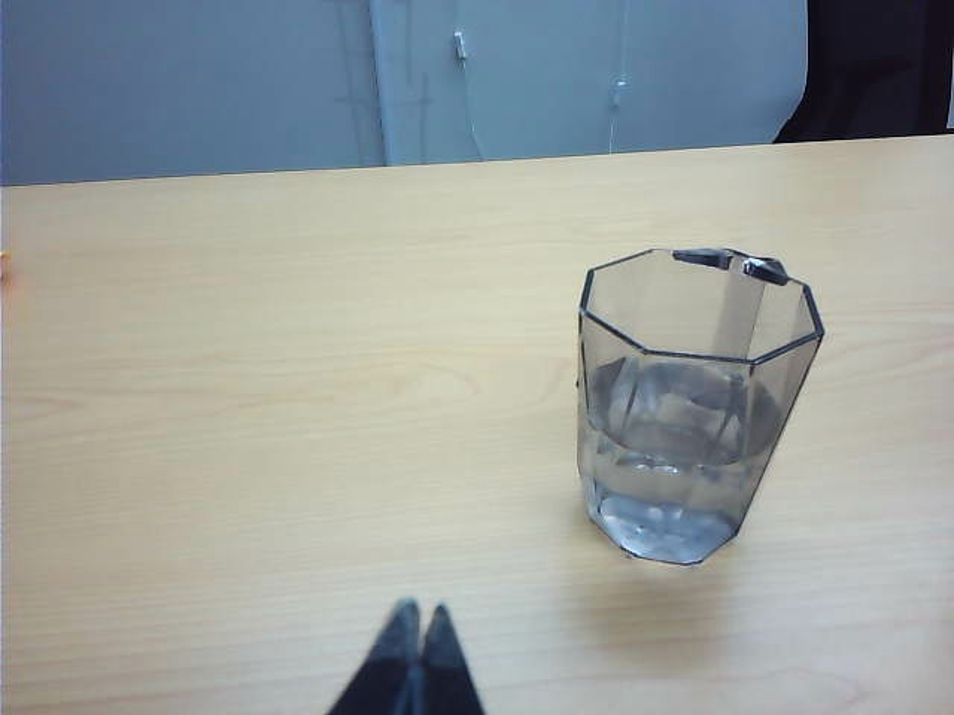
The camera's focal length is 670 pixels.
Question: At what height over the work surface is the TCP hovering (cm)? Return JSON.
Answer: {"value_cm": 12.9}

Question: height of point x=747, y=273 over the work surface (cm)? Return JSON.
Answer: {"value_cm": 9.5}

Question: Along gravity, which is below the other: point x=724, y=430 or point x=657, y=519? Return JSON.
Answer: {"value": "point x=657, y=519"}

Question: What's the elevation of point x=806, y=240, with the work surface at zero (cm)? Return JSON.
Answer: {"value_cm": 0.0}

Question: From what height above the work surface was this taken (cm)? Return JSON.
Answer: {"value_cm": 21.3}

